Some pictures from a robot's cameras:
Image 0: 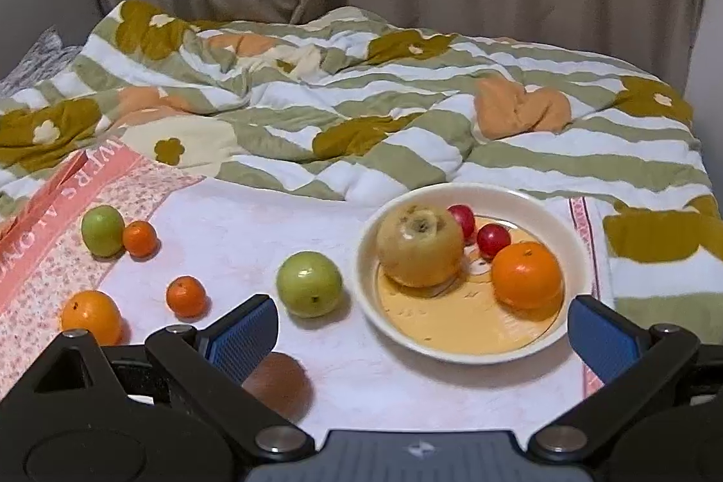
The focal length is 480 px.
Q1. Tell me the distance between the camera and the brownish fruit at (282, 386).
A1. The distance between the camera and the brownish fruit at (282, 386) comes out to 29.8 centimeters.

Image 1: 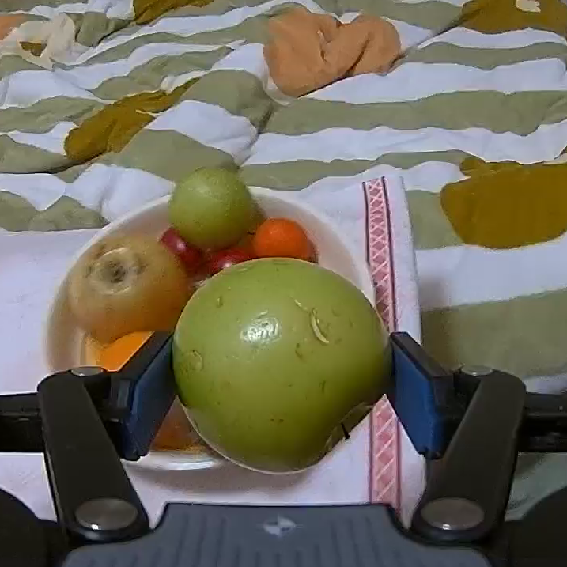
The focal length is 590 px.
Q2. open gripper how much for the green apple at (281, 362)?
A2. The breadth of the green apple at (281, 362) is about 4.4 centimeters.

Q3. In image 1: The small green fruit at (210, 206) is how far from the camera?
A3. Looking through the camera, the small green fruit at (210, 206) is about 35.8 centimeters away.

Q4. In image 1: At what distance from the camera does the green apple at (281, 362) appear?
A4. The distance from the camera to the green apple at (281, 362) is 11.1 centimeters.

